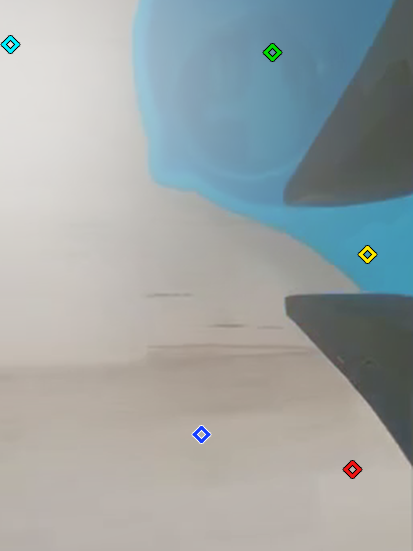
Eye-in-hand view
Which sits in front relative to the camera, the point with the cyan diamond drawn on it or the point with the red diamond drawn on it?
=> The point with the cyan diamond drawn on it
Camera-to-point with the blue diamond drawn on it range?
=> Roughly 6.5 in
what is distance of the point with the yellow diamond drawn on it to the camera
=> Roughly 5.2 in
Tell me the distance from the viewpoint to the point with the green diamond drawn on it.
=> Roughly 6.0 in
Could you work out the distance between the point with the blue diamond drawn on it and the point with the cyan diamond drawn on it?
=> Roughly 4.9 in
